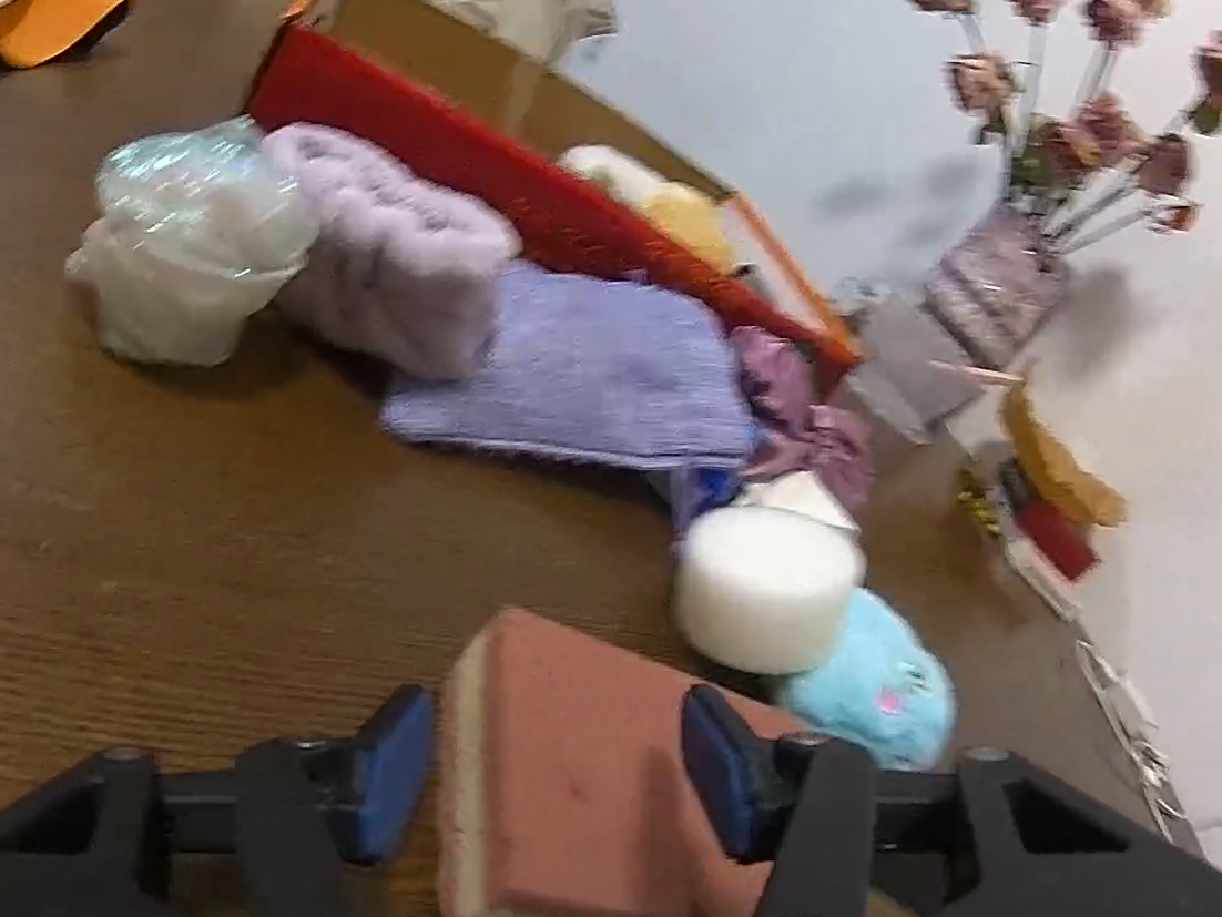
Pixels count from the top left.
By true physical size, the smaller of the flower vase and the white foam cylinder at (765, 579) is the white foam cylinder.
toward the flower vase, the camera-relative depth direction for the blue plush toy: farther
Relative to the white foam cylinder, the flower vase is on the right in the image.
The translation of the white foam cylinder at (765, 579) that puts it where the blue plush toy at (883, 693) is, in camera coordinates, is 1.8 inches to the right, 1.7 inches down and 0.3 inches forward.
the on-screen vertical direction for getting the flower vase to the blue plush toy is down
